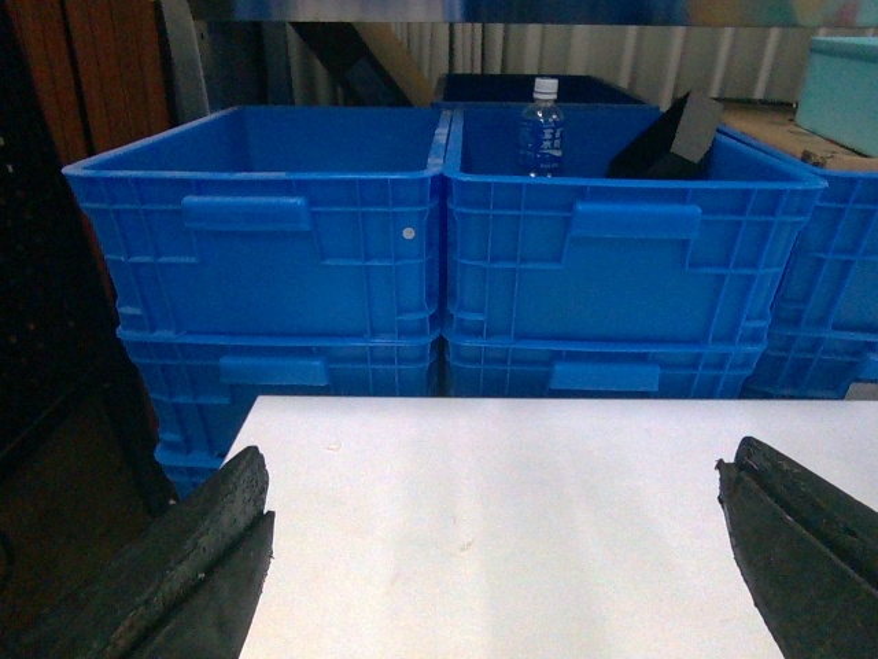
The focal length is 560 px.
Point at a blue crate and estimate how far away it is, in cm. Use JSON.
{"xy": [248, 220], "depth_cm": 45.2}
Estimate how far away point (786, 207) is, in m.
0.460
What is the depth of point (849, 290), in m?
0.534
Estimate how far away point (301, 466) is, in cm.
46.2
